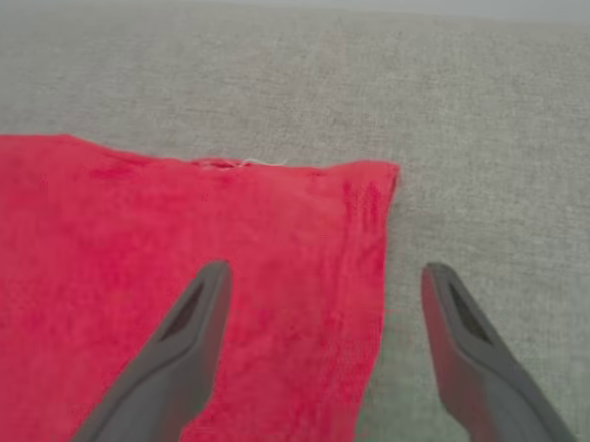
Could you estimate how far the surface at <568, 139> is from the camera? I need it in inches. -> About 7.8 in.
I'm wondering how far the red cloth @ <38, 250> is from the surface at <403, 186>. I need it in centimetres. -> I'd say 14.1 cm.
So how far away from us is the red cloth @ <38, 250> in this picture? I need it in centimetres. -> It's roughly 18.6 cm from the lens.
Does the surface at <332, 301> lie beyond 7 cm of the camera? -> Yes.
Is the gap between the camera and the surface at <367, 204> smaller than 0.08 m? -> No.
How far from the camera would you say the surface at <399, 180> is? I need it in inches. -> 7.5 in or so.
